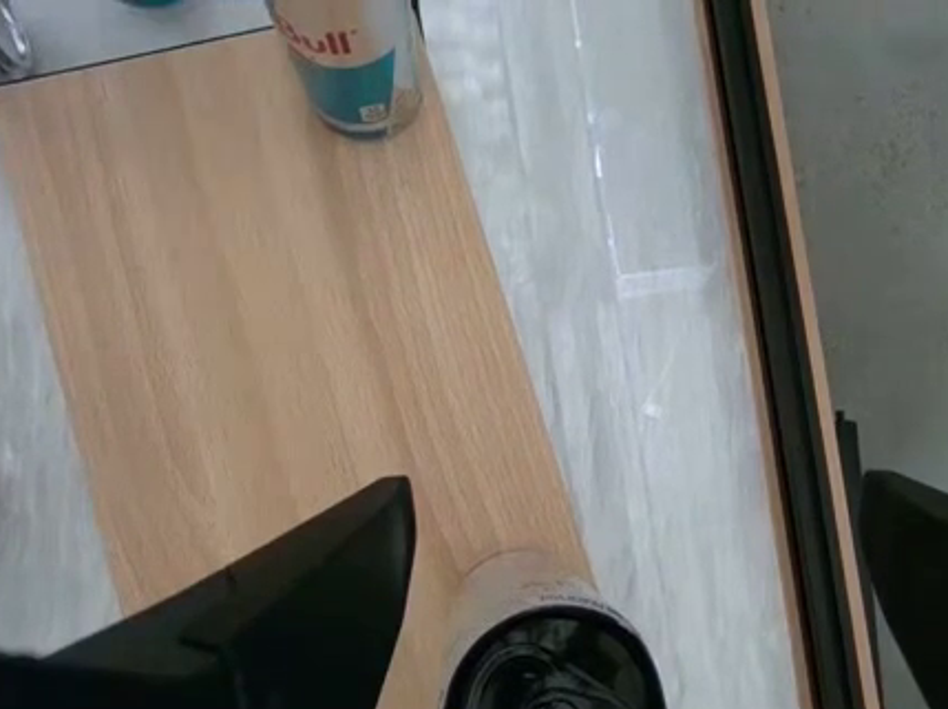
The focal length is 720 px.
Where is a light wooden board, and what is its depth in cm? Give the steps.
Pixel: (288, 352)
Endpoints: (87, 462), (513, 337)
Size in the image = sqrt((513 - 87)^2 + (462 - 337)^2) = 444 px
Physical size: about 19.2 cm
Distance from the camera = focal length * physical size / size in the image = 720 * 19.2 / 444 = 31.1 cm
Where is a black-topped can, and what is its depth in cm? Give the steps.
Pixel: (553, 694)
Endpoints: (449, 673), (657, 673)
Size in the image = 657 - 449 = 208 px
Physical size: about 4.8 cm
Distance from the camera = focal length * physical size / size in the image = 720 * 4.8 / 208 = 16.6 cm
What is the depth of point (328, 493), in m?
0.316
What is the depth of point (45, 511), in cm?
34.3
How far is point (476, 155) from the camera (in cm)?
38.8
